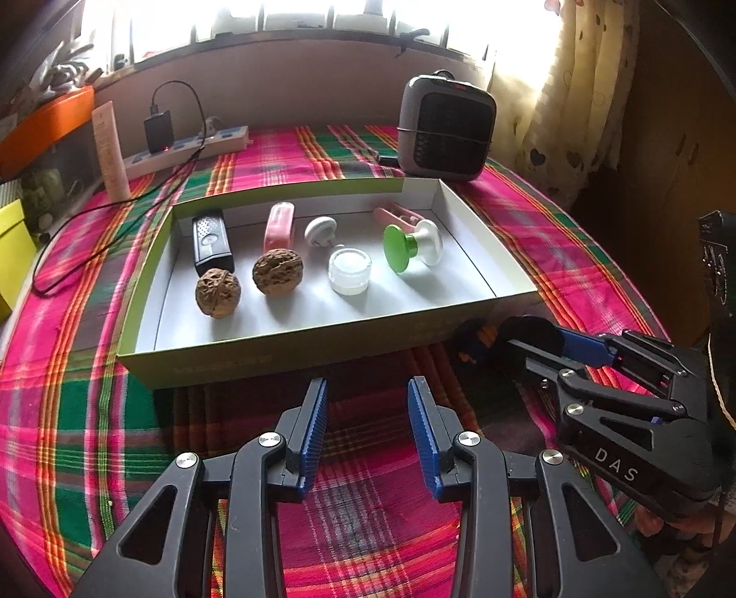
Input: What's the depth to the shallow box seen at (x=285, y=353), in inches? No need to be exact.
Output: 5 inches
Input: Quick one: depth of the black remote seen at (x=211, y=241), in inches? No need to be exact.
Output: 7 inches
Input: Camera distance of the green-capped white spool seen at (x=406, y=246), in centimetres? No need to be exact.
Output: 18 centimetres
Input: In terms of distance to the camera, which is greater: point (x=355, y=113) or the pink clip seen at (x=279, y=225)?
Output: point (x=355, y=113)
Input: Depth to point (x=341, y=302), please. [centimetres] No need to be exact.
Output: 18 centimetres
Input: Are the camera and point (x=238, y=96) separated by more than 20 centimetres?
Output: yes
